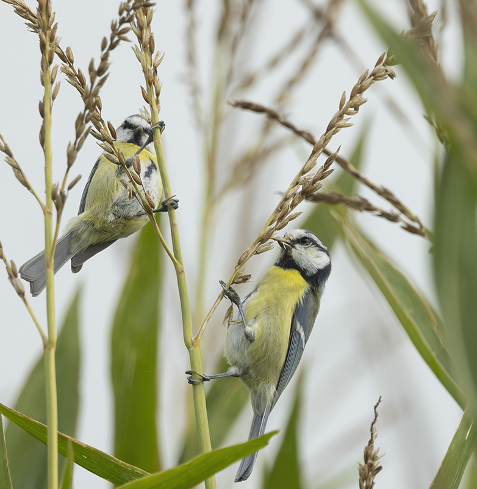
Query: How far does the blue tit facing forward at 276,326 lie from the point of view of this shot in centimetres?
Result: about 36.4 centimeters
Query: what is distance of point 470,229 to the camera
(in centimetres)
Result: about 20.7 centimeters
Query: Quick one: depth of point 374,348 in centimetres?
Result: about 31.5 centimeters
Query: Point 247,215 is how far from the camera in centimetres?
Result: about 40.6 centimeters
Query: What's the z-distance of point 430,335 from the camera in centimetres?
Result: about 27.3 centimeters
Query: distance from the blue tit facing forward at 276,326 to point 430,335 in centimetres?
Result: about 10.3 centimeters
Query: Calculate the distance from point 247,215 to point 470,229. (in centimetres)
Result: about 20.6 centimeters
